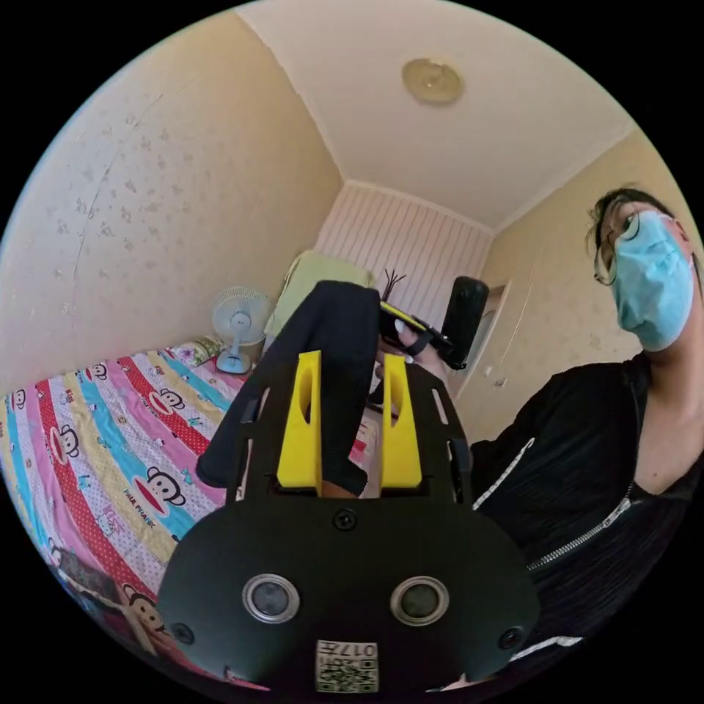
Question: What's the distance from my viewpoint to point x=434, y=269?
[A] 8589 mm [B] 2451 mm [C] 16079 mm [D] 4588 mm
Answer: [B] 2451 mm

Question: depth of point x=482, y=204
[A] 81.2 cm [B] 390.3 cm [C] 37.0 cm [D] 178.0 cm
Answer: [D] 178.0 cm

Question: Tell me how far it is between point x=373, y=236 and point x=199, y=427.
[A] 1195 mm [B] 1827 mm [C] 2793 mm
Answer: [C] 2793 mm

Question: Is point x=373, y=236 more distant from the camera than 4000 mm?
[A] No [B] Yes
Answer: [A] No

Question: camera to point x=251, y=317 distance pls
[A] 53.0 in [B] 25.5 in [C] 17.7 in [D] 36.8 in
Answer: [A] 53.0 in

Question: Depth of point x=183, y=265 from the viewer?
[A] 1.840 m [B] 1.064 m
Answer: [B] 1.064 m

